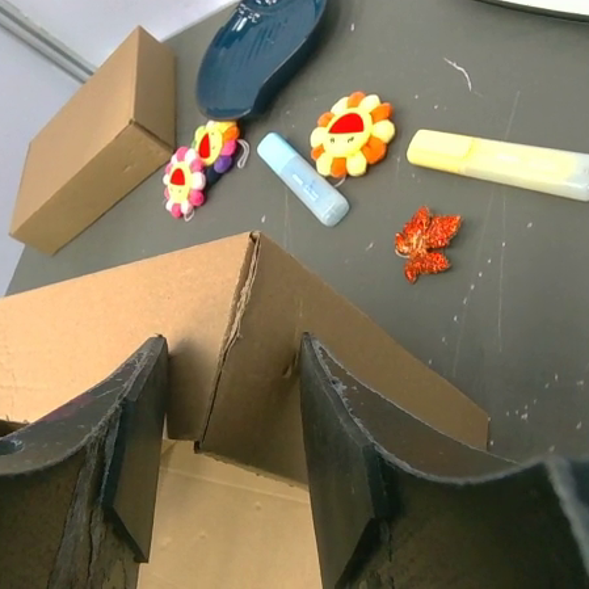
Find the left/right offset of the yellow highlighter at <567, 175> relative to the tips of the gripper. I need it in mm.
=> right by 165 millimetres
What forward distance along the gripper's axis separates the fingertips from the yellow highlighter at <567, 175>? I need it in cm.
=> 12.5 centimetres
